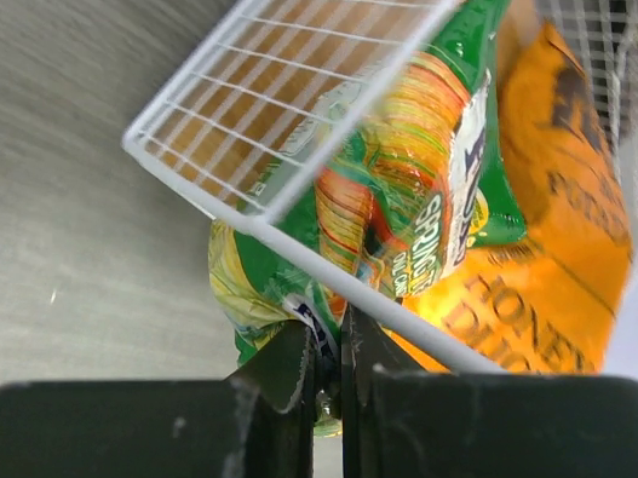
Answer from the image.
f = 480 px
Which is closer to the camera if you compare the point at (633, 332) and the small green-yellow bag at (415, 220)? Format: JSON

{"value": "small green-yellow bag at (415, 220)"}

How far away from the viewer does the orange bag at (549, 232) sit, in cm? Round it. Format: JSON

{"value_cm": 24}

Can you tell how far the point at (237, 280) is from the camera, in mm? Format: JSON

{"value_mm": 132}

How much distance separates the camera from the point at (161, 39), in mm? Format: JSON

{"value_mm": 155}

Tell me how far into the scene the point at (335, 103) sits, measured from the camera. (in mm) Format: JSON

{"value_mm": 127}

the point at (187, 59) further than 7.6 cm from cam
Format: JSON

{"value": true}

